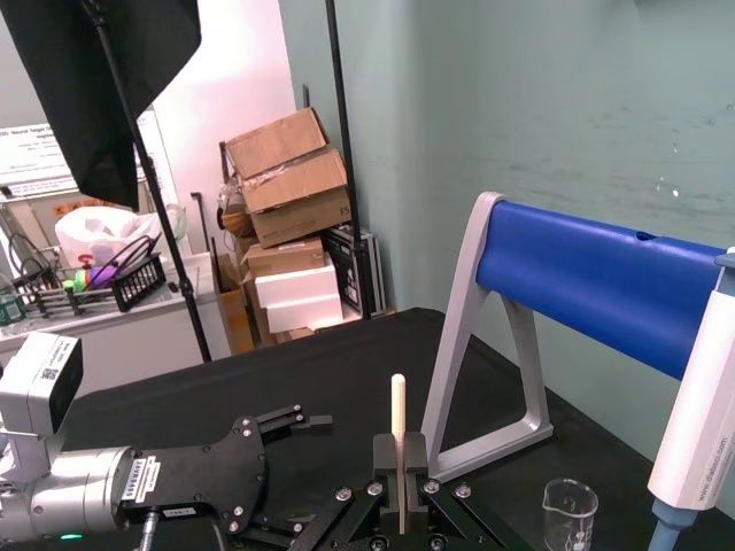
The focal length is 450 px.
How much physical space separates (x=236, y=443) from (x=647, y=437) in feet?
2.467

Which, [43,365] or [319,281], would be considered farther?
[319,281]

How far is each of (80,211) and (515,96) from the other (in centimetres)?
120.0

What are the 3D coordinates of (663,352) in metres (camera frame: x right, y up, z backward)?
(0.157, -0.038, -0.242)

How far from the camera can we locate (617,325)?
10.45 inches

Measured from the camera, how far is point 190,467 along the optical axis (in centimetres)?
32.6

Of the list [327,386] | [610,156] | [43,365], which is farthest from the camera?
[610,156]

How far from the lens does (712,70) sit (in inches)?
21.97

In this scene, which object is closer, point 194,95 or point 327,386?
point 327,386

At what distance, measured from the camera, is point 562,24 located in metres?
0.745

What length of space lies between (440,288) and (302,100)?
1433mm

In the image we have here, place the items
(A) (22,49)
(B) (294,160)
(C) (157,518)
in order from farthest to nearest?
(B) (294,160) > (A) (22,49) > (C) (157,518)

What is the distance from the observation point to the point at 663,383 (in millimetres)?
731

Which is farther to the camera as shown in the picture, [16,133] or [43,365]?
[16,133]

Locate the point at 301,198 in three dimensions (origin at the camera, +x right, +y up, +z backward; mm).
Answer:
(-268, 323, -1723)

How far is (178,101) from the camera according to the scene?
7.520 feet

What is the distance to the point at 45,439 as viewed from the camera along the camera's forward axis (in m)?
0.252

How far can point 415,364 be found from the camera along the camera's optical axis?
65.4 centimetres

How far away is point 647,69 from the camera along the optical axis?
0.632m

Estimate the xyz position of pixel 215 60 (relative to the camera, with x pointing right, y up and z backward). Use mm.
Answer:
(-796, 1133, -2281)

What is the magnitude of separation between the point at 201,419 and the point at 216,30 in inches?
89.06

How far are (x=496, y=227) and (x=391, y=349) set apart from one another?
1.232 ft

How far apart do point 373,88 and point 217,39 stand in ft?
4.092
